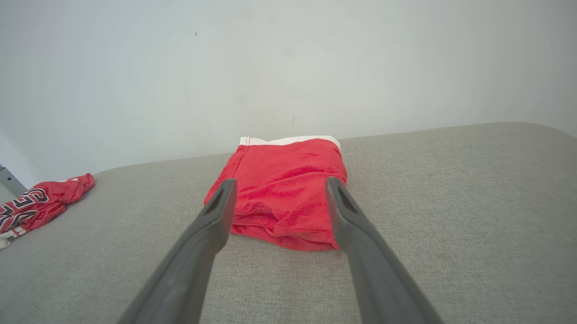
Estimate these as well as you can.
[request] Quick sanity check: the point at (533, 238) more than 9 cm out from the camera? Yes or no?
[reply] yes
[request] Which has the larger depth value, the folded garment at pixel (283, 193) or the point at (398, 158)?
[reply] point at (398, 158)
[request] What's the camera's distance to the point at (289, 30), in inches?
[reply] 18.9
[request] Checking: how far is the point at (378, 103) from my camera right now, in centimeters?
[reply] 53.5
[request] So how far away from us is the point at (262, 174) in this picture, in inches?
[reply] 11.0
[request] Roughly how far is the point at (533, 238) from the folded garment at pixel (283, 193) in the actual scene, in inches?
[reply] 9.4
